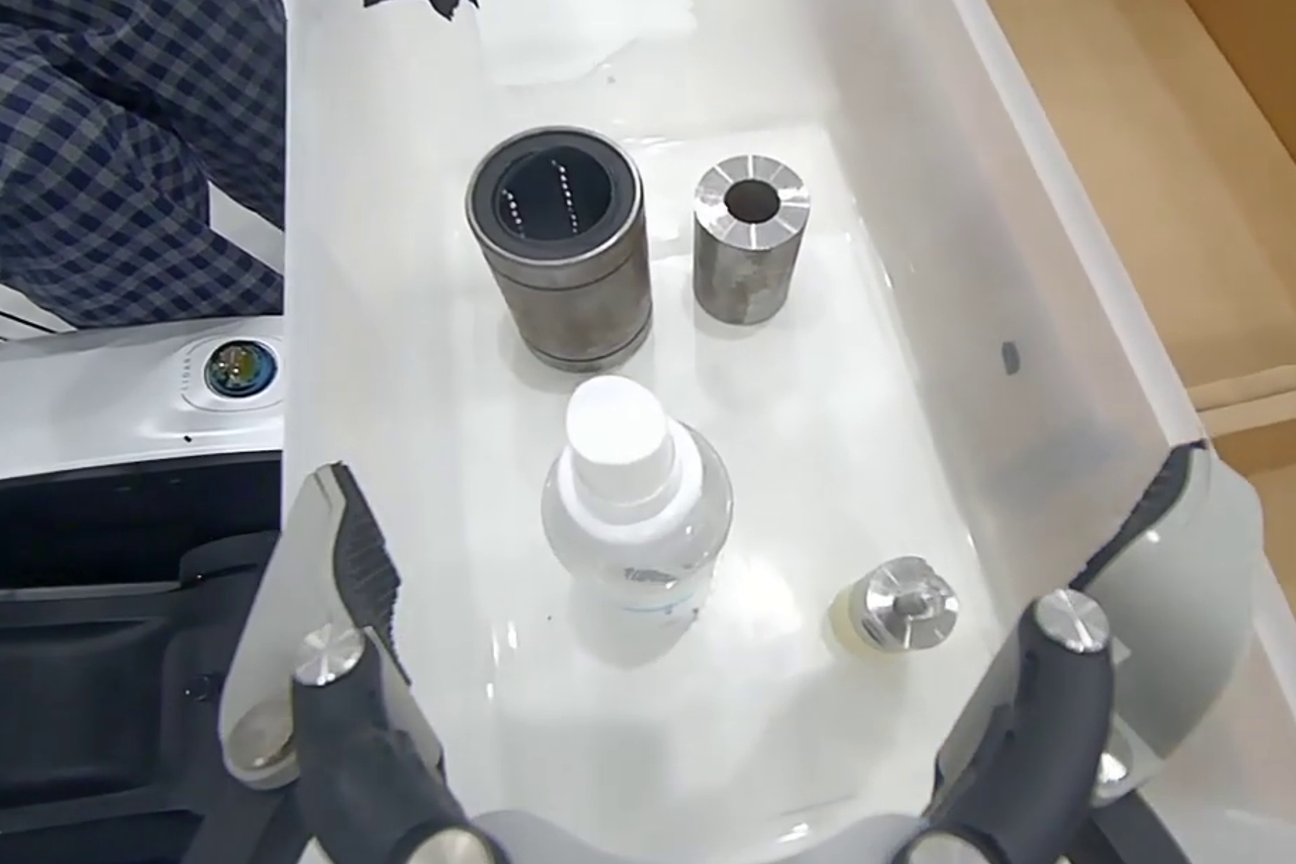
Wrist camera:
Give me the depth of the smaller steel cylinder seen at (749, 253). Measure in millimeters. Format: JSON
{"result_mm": 215}
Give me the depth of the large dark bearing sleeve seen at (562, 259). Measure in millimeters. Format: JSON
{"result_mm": 187}
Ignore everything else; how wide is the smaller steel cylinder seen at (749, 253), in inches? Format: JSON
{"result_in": 1.4}
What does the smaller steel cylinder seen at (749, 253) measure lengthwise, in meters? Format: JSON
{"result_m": 0.060}
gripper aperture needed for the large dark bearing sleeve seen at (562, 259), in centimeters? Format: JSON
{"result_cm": 4.7}
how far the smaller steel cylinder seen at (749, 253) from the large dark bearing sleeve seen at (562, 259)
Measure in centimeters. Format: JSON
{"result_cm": 6.0}
